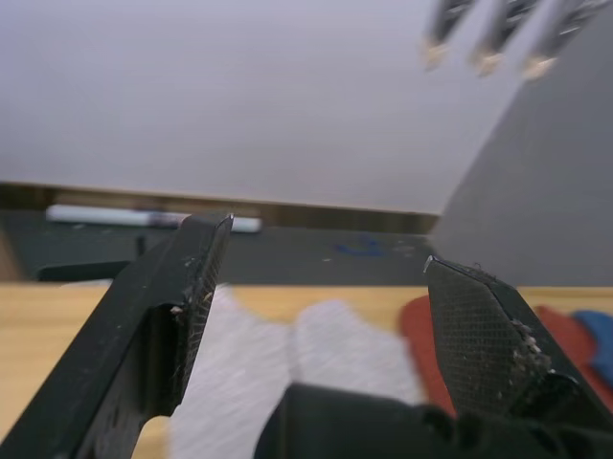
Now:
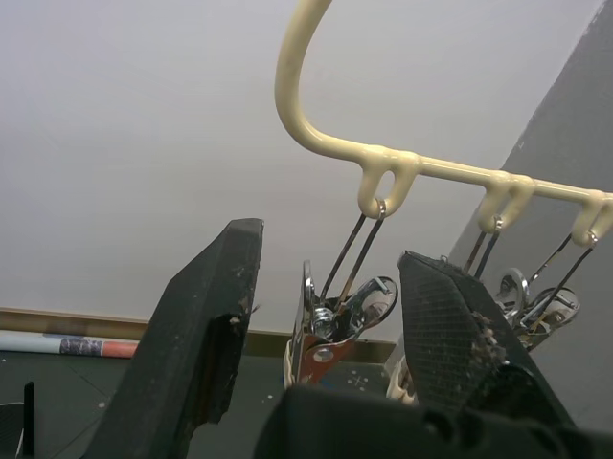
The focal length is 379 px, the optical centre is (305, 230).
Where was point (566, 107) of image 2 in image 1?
out of view
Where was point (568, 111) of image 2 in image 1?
out of view
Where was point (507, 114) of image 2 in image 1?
out of view
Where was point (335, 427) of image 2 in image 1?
on the gripper
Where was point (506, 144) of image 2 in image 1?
out of view
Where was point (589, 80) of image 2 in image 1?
out of view
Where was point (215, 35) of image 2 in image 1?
out of view
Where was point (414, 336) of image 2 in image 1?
on the gripper
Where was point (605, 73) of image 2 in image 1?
out of view
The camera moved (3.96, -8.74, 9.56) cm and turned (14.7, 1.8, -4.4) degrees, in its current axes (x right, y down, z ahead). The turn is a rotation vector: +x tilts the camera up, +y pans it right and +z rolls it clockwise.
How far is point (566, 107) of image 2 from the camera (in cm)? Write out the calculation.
Match in image 1: out of view, so can't triangulate
Depth by eye ≈ 69.1 cm
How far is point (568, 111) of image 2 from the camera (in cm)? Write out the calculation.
Match in image 1: out of view, so can't triangulate
Depth by eye ≈ 68.9 cm
